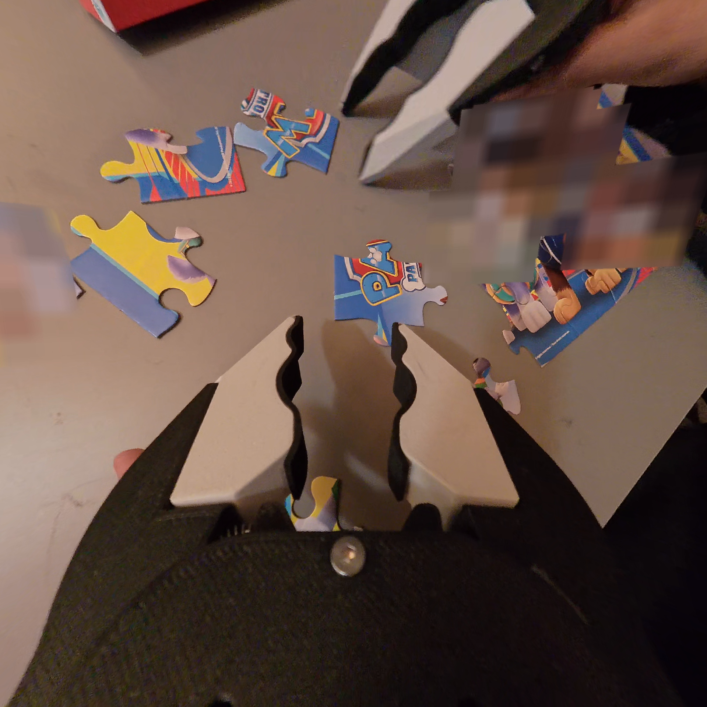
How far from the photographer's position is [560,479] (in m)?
0.067

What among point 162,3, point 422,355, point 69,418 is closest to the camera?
point 422,355

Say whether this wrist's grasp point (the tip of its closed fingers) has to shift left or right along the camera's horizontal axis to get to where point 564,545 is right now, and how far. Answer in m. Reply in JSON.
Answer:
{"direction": "right", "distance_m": 0.039}

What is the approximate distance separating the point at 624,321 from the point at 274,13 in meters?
0.334

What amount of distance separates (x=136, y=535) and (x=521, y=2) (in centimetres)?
21.3

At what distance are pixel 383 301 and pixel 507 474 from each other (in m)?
0.134

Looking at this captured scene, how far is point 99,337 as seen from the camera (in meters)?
0.150

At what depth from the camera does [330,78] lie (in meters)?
0.205

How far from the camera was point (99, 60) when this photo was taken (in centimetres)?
17.3

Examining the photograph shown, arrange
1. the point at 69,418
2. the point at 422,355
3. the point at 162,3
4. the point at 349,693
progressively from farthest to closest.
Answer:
the point at 162,3
the point at 69,418
the point at 422,355
the point at 349,693

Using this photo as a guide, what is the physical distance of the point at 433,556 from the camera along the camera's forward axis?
50 mm

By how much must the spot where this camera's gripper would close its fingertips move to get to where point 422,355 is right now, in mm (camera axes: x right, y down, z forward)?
(25, 15, -44)

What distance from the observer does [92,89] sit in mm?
169

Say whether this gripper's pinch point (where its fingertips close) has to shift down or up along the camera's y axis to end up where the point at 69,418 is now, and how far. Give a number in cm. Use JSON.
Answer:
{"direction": "down", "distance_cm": 4.6}

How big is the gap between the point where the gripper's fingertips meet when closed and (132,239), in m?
0.129

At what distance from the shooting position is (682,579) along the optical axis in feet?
0.620

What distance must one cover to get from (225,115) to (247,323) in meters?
0.133

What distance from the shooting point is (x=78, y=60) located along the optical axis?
170 mm

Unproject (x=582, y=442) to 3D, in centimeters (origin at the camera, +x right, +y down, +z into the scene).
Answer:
(15.4, 6.0, 19.9)

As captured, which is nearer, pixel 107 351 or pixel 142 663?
pixel 142 663

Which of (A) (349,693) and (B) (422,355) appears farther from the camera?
(B) (422,355)

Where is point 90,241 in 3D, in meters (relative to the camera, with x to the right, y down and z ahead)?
(-0.139, -0.059, 0.156)

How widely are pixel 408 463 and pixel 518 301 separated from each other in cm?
18.1

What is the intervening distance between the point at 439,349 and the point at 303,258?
0.102 m

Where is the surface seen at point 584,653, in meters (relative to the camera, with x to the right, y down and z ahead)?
(0.031, 0.041, 0.040)

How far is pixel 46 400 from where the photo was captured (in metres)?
0.140
